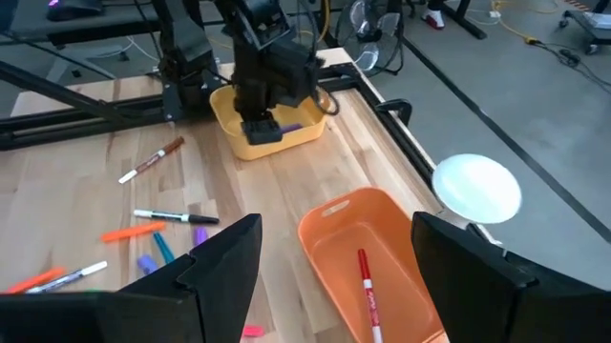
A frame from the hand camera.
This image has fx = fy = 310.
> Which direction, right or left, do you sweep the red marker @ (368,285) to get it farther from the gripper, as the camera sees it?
right
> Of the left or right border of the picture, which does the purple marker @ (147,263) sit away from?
right
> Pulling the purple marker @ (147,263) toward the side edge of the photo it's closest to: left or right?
left
